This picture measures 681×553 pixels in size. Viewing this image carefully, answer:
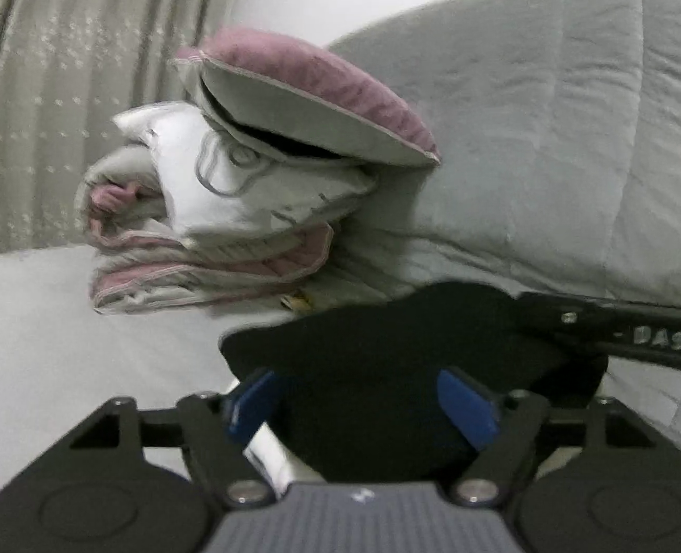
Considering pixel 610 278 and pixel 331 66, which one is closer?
pixel 610 278

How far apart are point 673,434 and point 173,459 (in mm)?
486

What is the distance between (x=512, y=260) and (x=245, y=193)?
0.410 m

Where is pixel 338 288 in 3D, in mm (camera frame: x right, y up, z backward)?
(-3, -22, -726)

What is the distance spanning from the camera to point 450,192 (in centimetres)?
57.2

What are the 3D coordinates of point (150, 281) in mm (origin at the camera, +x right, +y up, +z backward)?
(-332, -9, -620)

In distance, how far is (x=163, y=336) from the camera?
1.702ft

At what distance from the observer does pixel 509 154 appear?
507 mm

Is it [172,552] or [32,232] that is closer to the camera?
[172,552]

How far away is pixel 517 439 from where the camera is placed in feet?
0.237

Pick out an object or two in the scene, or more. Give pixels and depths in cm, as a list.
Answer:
- black garment [380,332]: 18.7 cm
- grey quilted duvet [588,144]: 40.9 cm
- white bed sheet [41,342]: 43.5 cm

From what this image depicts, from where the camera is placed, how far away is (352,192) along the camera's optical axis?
27.06 inches

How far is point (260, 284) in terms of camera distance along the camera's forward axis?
69.6 cm

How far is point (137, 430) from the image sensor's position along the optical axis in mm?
77

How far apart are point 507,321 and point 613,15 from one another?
556 millimetres

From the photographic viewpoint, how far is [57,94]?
4.954 feet

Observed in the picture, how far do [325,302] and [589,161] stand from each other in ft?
1.575

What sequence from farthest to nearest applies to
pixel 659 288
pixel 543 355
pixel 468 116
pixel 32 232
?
pixel 32 232 → pixel 468 116 → pixel 659 288 → pixel 543 355
